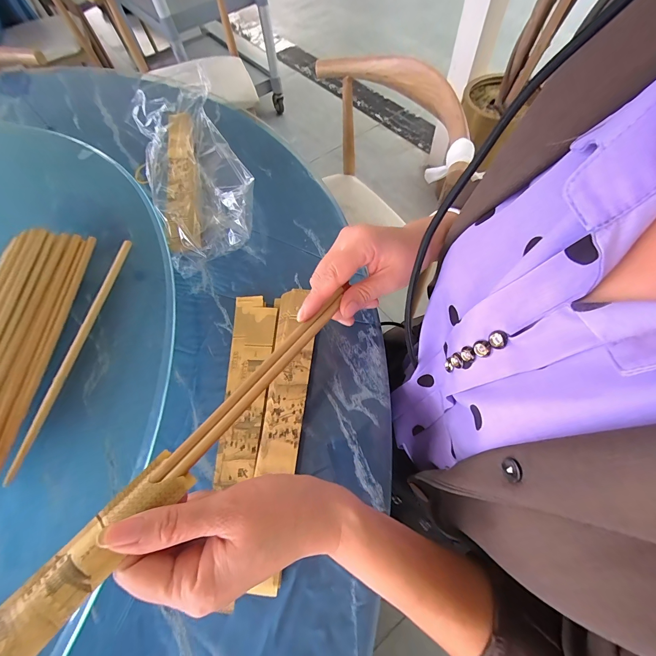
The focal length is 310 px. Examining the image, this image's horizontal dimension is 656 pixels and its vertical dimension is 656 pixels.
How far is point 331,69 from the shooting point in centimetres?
72.2

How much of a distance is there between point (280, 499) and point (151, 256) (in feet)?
1.154

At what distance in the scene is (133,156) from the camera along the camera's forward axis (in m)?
0.508

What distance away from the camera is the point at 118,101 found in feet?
1.873

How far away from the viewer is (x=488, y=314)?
0.207 meters

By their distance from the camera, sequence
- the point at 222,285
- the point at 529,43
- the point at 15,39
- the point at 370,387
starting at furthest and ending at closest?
the point at 15,39, the point at 529,43, the point at 222,285, the point at 370,387

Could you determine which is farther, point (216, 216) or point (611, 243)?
point (216, 216)

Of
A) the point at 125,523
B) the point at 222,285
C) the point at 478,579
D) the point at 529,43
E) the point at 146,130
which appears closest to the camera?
the point at 125,523

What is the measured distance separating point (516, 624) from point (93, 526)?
264 mm

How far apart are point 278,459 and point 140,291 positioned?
0.273 m

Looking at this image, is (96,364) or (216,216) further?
(216,216)

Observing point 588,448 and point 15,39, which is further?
point 15,39

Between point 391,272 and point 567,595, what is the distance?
0.216 m

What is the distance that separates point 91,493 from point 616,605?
36.6 centimetres

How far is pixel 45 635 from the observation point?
143 mm

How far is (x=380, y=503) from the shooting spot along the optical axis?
0.888ft

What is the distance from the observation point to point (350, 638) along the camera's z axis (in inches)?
9.19

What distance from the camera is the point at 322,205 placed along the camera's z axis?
42.5 centimetres

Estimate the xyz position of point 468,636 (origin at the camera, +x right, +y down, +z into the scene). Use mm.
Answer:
(89, 194, 197)

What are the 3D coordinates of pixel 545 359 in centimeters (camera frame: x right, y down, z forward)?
(12.5, 1.8, 18.0)

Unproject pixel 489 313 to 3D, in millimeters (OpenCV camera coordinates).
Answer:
(106, -10, 207)

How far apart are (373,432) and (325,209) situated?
0.290 metres

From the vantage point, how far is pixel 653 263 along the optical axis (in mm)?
135
